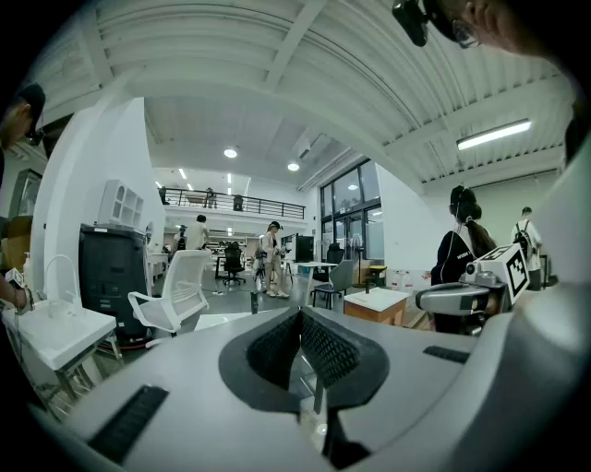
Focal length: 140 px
[INFO] point column 353, row 201 observed depth (feet): 17
[INFO] point column 424, row 255 observed depth (feet): 9
[INFO] point column 219, row 211 observed depth (feet): 17
[INFO] point column 368, row 206 observed depth (feet): 14
